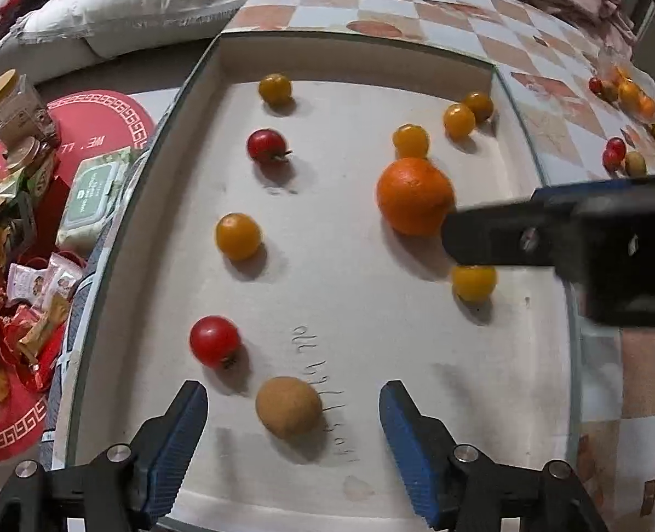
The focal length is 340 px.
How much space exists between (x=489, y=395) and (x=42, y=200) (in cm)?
52.6

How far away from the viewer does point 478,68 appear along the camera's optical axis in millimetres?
205

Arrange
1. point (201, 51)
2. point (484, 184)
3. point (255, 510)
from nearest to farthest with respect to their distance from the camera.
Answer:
point (255, 510)
point (484, 184)
point (201, 51)

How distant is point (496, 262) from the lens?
3.53 inches

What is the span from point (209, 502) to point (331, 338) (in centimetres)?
9.1

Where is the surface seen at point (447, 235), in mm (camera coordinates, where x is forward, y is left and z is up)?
(105, -39, 10)

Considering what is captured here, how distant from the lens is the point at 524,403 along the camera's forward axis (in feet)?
0.447

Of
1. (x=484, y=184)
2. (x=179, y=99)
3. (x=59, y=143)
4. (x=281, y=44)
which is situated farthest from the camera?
(x=59, y=143)

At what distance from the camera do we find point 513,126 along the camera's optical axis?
184 mm

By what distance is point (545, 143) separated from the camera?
0.711 ft

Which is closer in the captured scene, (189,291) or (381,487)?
(381,487)

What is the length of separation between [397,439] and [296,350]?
6.2 cm

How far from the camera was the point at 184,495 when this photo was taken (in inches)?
4.38

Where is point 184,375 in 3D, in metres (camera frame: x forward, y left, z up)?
(0.134, 0.063, -0.048)

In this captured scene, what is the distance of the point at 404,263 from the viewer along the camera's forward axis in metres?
0.161

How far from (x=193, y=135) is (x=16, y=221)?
0.353 m

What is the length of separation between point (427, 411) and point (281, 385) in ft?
0.216

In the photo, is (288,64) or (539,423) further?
(288,64)

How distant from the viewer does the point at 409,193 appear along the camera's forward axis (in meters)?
0.141

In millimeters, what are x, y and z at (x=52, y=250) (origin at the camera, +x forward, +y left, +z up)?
(329, 351, 30)

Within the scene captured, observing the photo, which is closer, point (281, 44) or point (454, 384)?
point (454, 384)

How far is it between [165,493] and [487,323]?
15.1 centimetres

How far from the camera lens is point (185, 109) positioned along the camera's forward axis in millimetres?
175
